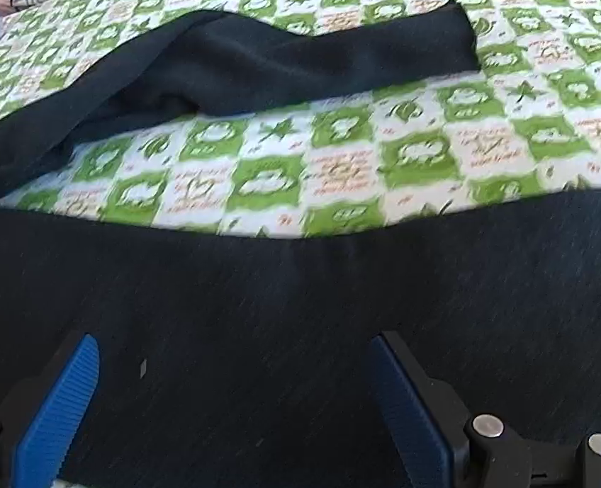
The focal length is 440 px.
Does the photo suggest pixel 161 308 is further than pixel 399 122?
No

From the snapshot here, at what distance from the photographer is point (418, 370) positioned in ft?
0.313

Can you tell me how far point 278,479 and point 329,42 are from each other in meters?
0.268

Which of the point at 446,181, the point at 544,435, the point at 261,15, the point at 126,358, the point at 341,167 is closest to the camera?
the point at 544,435

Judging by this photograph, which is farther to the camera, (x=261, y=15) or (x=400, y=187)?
(x=261, y=15)

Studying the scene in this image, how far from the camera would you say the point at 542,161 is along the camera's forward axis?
0.200m

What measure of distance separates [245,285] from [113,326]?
0.205 feet

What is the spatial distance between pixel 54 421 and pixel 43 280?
5.98 inches

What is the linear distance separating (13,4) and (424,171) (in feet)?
2.276

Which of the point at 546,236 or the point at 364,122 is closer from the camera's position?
the point at 546,236

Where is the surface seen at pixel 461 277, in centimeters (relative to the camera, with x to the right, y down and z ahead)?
(6.0, 1.3, 15.6)

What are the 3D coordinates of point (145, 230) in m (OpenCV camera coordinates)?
(-0.078, -0.007, 0.213)

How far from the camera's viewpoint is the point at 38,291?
19.7cm

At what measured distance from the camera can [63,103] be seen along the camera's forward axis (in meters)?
0.241

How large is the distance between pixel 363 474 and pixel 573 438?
6.9 centimetres

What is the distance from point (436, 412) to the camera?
8.2cm

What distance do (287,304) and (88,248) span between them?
0.369 ft

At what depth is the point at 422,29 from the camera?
26.2 centimetres

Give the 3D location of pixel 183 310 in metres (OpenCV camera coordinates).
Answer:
(-0.049, 0.029, 0.182)

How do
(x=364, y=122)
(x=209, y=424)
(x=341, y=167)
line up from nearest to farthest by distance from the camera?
1. (x=209, y=424)
2. (x=341, y=167)
3. (x=364, y=122)

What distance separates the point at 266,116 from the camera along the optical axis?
11.19 inches

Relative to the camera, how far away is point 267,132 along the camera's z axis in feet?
0.885

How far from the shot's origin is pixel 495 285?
0.149 m
